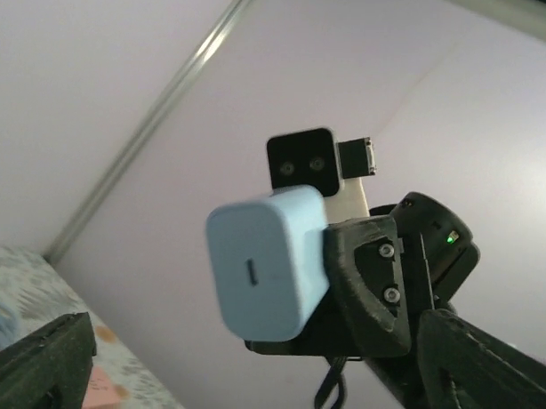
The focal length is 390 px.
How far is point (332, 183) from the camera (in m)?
0.227
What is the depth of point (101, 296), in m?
0.842
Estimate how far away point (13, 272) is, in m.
0.717
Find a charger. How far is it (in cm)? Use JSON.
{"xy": [264, 231], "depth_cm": 11.1}
